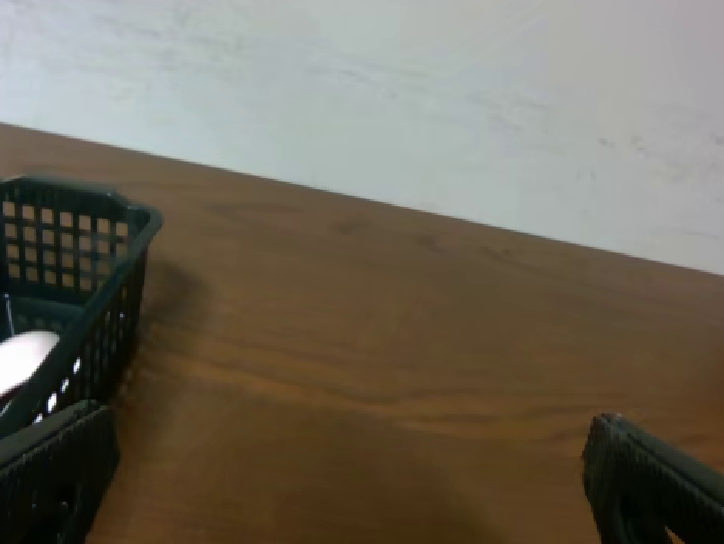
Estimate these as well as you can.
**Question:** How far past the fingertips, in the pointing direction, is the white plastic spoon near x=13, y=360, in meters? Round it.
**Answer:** 0.16m

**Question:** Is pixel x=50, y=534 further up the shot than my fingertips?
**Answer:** no

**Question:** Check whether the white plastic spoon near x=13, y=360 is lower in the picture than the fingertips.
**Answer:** no

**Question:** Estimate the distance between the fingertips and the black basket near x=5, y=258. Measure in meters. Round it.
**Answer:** 0.33m

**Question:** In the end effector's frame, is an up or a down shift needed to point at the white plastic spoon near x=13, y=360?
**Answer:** down

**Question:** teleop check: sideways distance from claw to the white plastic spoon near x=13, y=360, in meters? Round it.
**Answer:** 0.19m left

